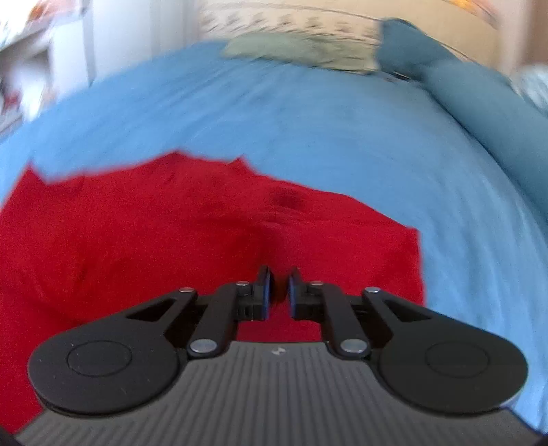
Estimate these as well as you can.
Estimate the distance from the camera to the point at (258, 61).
By my estimate, the point at (258, 61) is 83 cm from the camera.
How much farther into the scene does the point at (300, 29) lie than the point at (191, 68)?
The camera's distance to the point at (300, 29) is greater than its distance to the point at (191, 68) by 38 cm.
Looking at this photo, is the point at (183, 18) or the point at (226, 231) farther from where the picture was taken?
From the camera's viewpoint, the farther of the point at (183, 18) and the point at (226, 231) is the point at (183, 18).
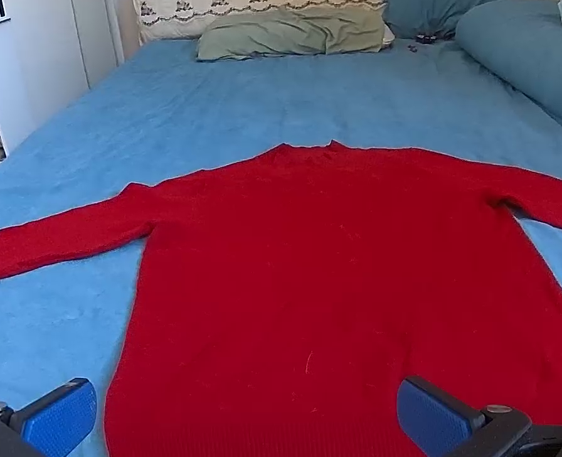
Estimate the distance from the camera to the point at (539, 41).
By my estimate, the point at (539, 41) is 92 cm from the camera.
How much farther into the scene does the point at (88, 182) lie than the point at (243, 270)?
The camera's distance to the point at (88, 182) is greater than its distance to the point at (243, 270) by 27 cm.
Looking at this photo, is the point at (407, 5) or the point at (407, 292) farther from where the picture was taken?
From the camera's viewpoint, the farther of the point at (407, 5) and the point at (407, 292) is the point at (407, 5).
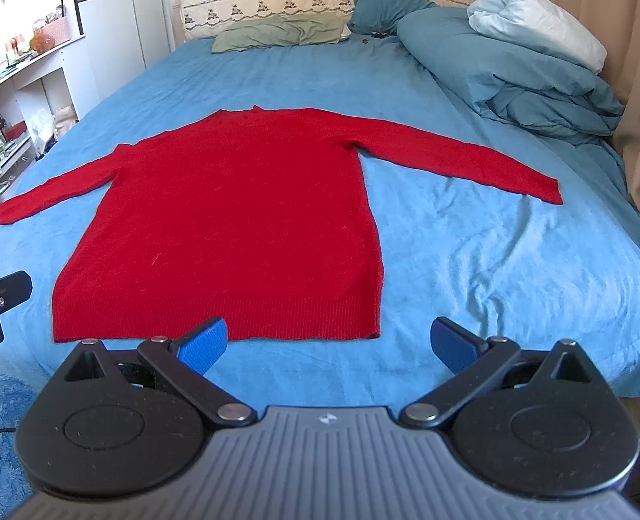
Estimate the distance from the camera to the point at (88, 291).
By my estimate, the point at (88, 291) is 31 cm from the camera.
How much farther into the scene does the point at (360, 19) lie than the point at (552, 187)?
The camera's distance to the point at (360, 19) is greater than its distance to the point at (552, 187) by 85 cm.
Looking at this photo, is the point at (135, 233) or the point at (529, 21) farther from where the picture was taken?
From the camera's viewpoint, the farther of the point at (135, 233) and the point at (529, 21) is the point at (529, 21).
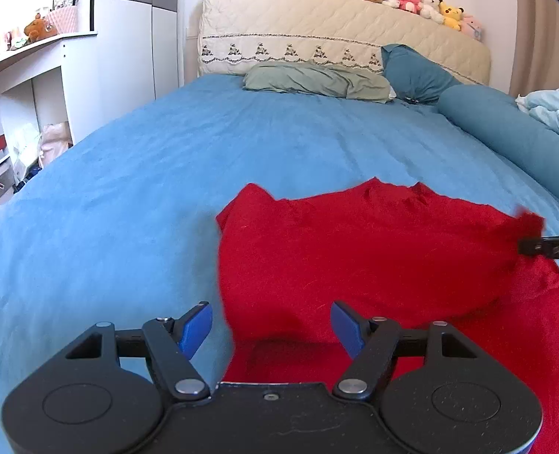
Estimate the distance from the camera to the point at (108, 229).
By my estimate, the point at (108, 229) is 25 cm from the camera.
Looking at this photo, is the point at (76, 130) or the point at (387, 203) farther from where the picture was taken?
From the camera's viewpoint, the farther of the point at (76, 130) and the point at (387, 203) is the point at (76, 130).
